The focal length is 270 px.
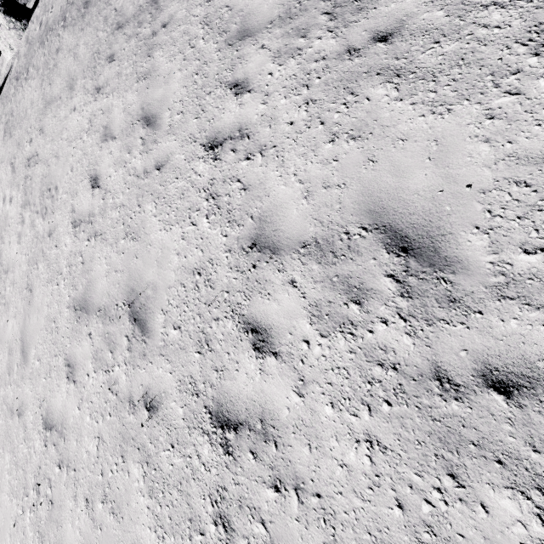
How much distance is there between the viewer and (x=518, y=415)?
2.11 meters

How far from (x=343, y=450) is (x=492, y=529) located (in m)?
1.13

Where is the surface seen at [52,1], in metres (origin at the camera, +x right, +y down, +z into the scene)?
(-11.45, -14.11, 14.18)

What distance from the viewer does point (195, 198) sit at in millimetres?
4504

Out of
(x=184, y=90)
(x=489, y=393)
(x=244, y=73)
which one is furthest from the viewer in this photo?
(x=184, y=90)

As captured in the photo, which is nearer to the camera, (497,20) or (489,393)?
(489,393)

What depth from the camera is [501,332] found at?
2.28 meters

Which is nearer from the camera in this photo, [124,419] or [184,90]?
[124,419]

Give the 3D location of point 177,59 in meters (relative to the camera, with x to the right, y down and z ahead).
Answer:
(-2.05, -4.60, 5.89)

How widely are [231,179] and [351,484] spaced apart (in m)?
4.00

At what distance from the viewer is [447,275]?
8.35 feet

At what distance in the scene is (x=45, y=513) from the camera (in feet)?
14.6

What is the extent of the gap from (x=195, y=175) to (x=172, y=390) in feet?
11.2

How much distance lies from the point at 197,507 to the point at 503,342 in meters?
3.64

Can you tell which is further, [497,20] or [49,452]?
[49,452]

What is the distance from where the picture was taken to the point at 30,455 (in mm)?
5125

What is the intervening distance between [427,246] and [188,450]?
144 inches

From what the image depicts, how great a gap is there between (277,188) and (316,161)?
2.00ft

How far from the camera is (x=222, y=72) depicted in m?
4.99

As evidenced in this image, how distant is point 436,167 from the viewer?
9.28 ft

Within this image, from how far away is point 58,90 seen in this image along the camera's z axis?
31.6 ft

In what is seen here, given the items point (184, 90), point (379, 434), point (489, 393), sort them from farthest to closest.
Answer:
point (184, 90) > point (379, 434) > point (489, 393)

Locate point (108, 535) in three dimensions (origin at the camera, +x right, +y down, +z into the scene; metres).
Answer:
(-2.23, 3.59, 3.71)
